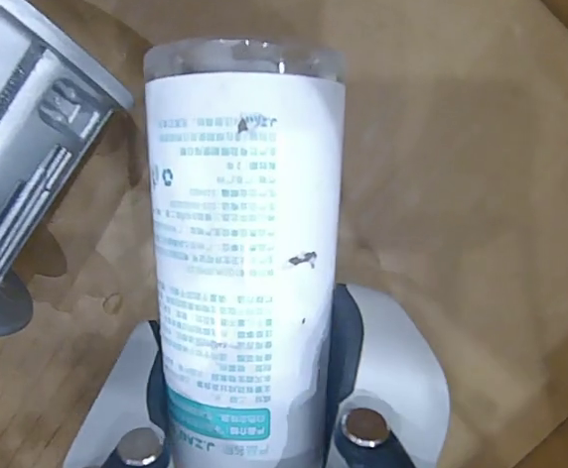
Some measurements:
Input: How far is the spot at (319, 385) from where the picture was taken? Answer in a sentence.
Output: Its depth is about 10.1 centimetres.
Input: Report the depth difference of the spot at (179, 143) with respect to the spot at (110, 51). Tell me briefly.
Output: -3.0 centimetres, approximately.
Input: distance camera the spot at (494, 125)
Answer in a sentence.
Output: It's about 12.2 centimetres away.
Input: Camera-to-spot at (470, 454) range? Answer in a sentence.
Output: I'd estimate 14.2 centimetres.
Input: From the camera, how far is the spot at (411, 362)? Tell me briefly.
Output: Around 9.3 centimetres.
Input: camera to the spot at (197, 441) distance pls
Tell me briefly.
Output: Maybe 9.6 centimetres.
